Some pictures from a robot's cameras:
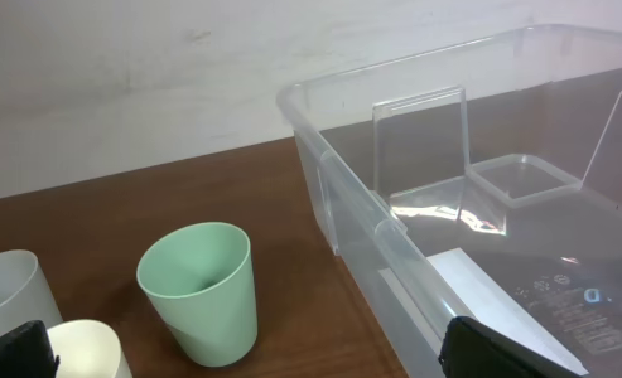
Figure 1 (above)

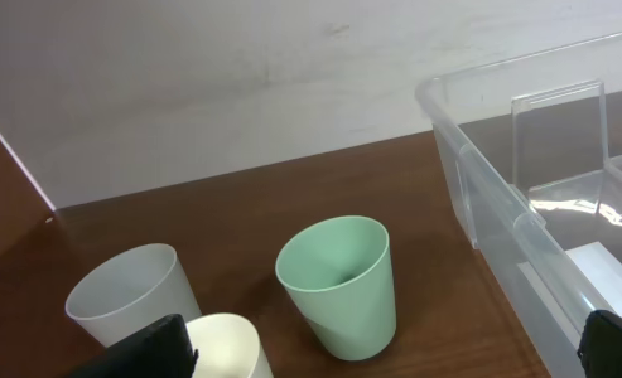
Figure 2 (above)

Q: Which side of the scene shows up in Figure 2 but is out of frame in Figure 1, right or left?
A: left
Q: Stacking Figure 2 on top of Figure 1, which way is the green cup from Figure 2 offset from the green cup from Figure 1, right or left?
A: right
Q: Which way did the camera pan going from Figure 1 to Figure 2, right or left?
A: left
